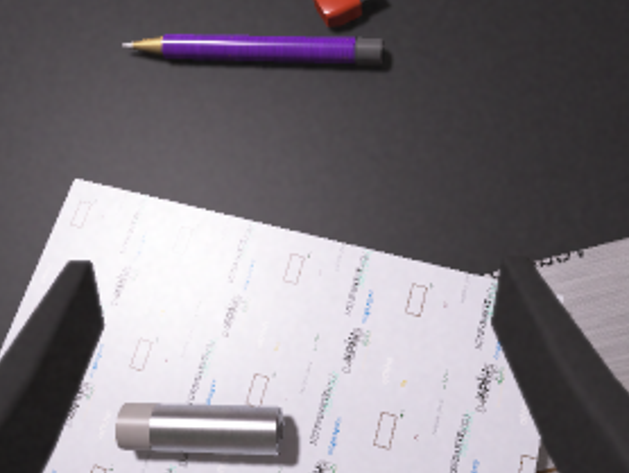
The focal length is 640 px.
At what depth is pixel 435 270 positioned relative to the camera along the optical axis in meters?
0.28

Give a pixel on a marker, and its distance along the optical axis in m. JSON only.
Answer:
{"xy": [263, 48], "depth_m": 0.326}

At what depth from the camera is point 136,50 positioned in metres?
0.35

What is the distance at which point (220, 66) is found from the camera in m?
0.34

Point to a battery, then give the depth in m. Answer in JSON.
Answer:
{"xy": [200, 428], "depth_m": 0.249}

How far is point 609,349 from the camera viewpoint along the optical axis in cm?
27.4
